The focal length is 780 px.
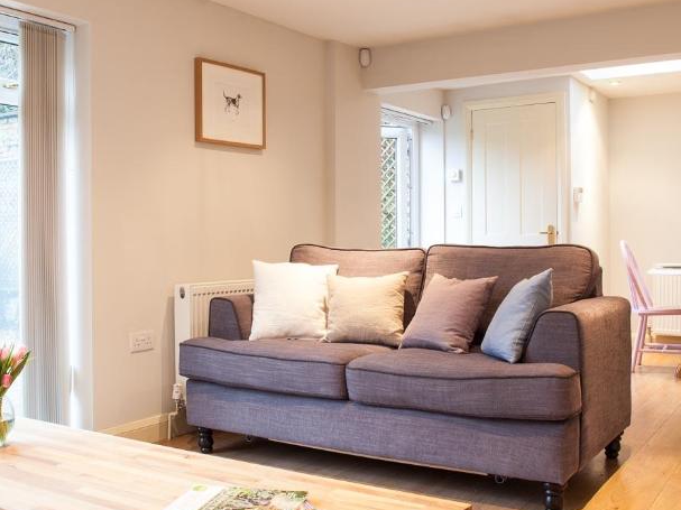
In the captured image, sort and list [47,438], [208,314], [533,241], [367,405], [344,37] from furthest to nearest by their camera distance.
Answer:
[533,241] > [344,37] > [208,314] > [367,405] > [47,438]

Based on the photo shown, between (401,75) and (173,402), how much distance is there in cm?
270

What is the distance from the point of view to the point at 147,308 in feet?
12.9

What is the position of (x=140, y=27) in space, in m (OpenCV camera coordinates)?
(-1.01, -1.16, 3.90)

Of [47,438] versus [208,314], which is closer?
[47,438]

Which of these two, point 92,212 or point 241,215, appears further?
point 241,215

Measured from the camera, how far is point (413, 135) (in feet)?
22.7

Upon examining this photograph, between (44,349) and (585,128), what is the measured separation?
4894mm

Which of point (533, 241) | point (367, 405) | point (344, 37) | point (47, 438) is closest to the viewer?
point (47, 438)

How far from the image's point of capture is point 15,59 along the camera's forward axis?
11.6 feet

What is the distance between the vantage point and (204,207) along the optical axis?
4297mm

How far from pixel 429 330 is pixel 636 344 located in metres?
3.25

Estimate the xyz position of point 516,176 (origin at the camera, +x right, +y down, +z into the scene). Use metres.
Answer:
(1.49, -0.67, 6.61)

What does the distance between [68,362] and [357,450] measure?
1474 millimetres

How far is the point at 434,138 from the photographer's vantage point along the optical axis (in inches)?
274

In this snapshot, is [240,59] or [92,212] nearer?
[92,212]

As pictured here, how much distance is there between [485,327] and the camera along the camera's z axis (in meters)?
3.51

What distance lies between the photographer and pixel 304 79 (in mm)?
5061

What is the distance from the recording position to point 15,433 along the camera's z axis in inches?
102

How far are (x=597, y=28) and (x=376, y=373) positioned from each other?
2.73m

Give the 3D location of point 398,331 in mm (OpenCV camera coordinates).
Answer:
(271, 355, 3635)

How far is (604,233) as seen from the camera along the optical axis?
7.39m

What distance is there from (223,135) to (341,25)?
3.68 ft
